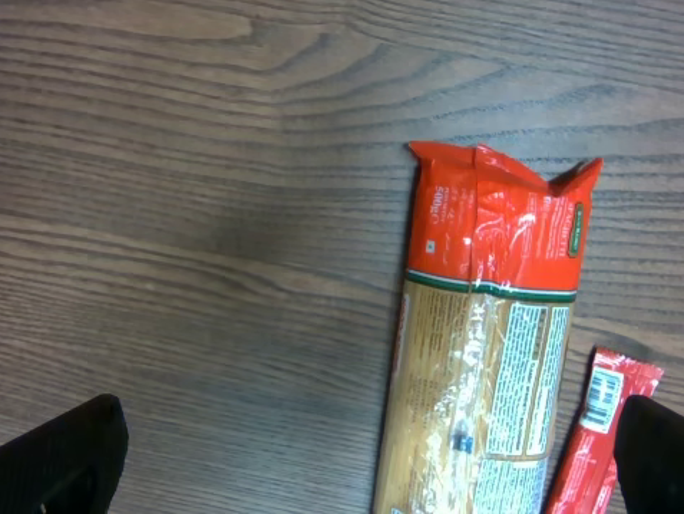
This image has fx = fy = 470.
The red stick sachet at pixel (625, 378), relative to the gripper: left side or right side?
right
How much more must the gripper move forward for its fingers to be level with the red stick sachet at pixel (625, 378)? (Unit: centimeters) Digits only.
11.9
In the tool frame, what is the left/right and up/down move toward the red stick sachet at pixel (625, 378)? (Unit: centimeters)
right 13.7, down 9.2
